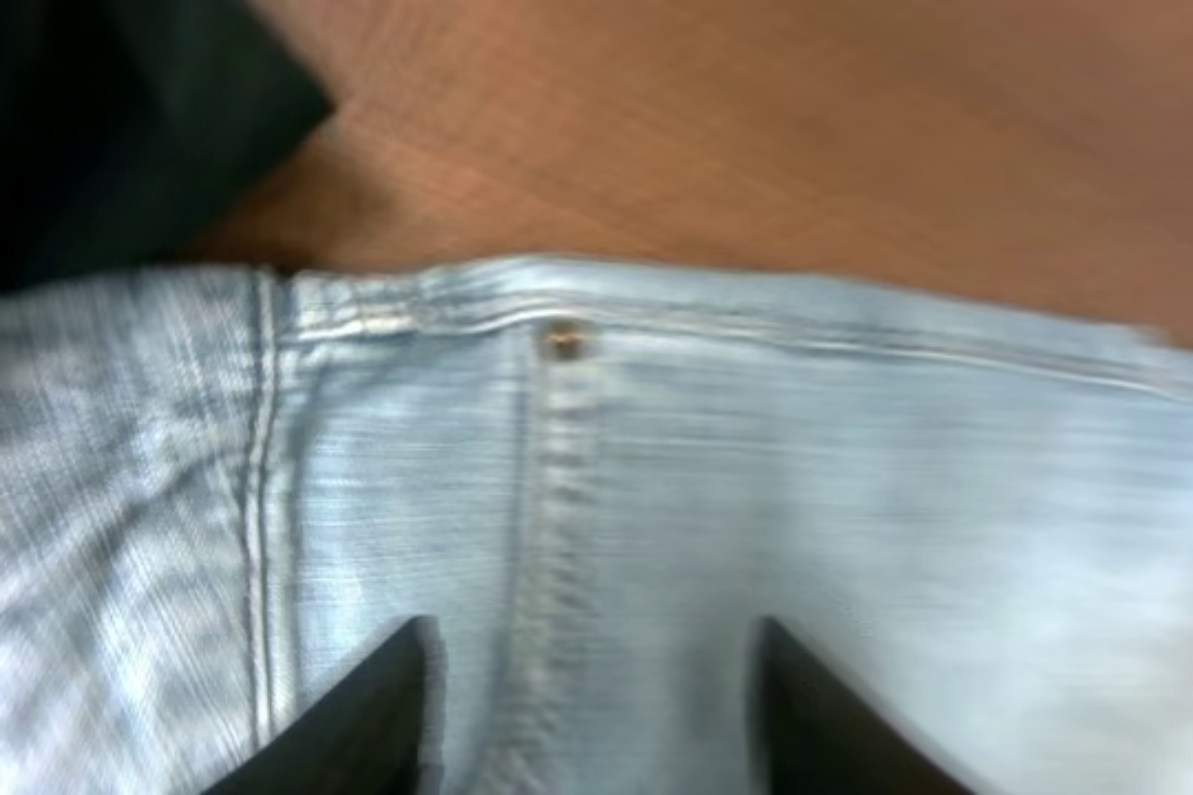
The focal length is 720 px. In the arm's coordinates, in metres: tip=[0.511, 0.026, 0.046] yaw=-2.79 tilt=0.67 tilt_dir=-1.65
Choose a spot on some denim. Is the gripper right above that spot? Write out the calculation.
Denim: pixel (281, 462)
Going straight down, the gripper lands at: (514, 601)
Error right in the image ~ -0.045 m
Error up in the image ~ 0.026 m
Image right, in the arm's axes = (cos(yaw), sin(yaw)) = (cos(-2.79), sin(-2.79)) = (-0.939, -0.344)
Image up, in the arm's axes = (-sin(yaw), cos(yaw)) = (0.344, -0.939)
Move = error right * image right + error up * image up = -0.045 * (-0.939, -0.344) + 0.026 * (0.344, -0.939) = (0.051, -0.009) m
Goal = tip + move = (0.511, 0.026) + (0.051, -0.009) = (0.562, 0.017) m
Distance to move = sqrt(0.051**2 + (-0.009)**2) = 0.052 m
Lined up (within 0.02 m)? 0.052 >= 0.02, so no
